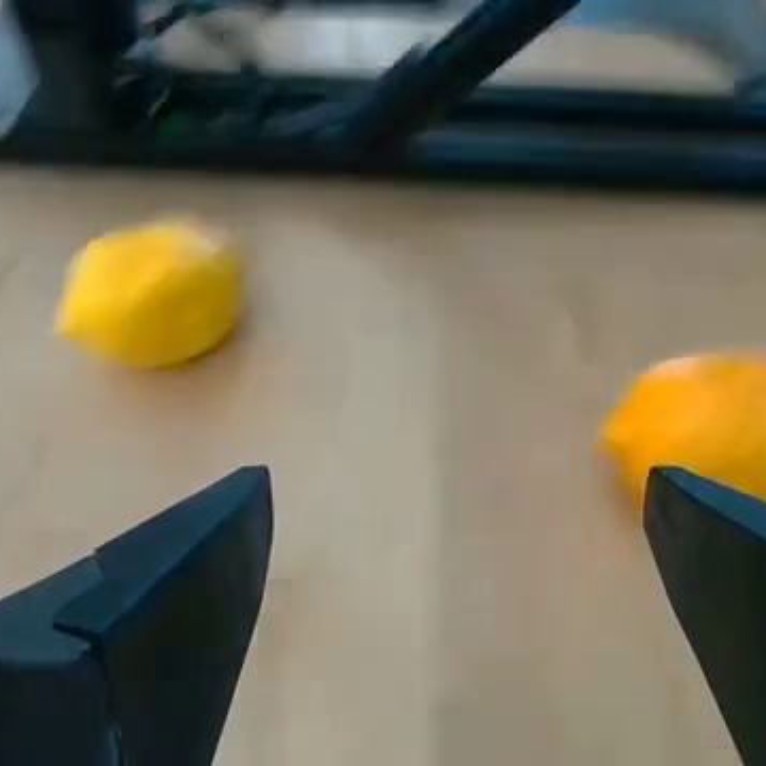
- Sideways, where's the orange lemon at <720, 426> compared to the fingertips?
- right: 3.5 inches
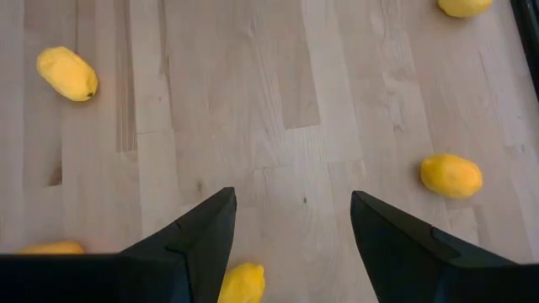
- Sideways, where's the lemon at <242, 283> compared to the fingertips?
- left: 1.6 inches
